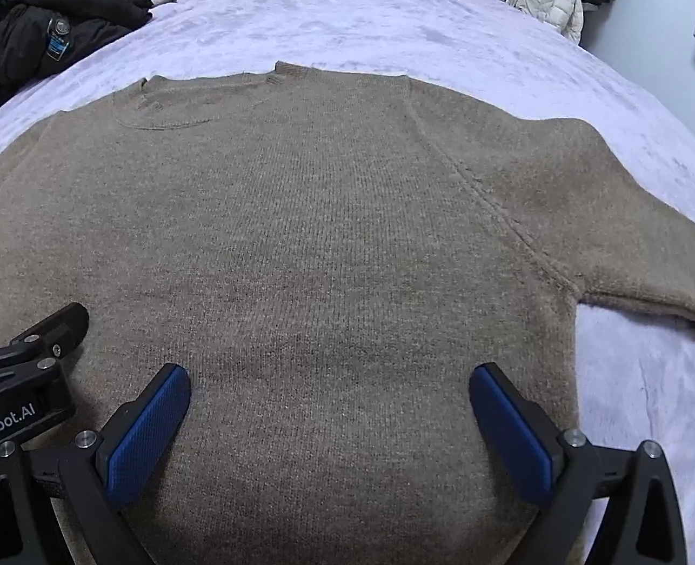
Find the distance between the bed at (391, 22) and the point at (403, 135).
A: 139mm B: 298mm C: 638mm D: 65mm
B
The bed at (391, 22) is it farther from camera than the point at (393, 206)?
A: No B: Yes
B
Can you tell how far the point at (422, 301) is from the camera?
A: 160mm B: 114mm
B
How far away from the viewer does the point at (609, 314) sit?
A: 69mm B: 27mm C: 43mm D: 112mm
D
